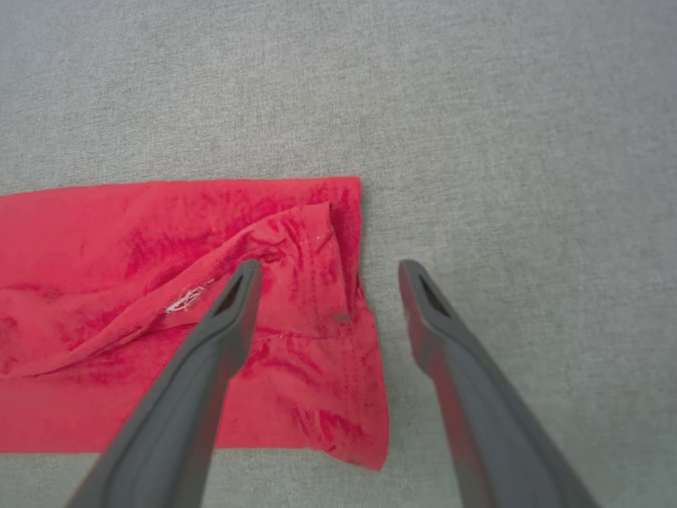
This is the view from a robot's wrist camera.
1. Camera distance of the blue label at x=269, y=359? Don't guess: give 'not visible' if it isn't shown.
not visible
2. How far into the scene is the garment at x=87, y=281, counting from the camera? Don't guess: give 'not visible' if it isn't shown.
7.0 inches.
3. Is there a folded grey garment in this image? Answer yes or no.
No.
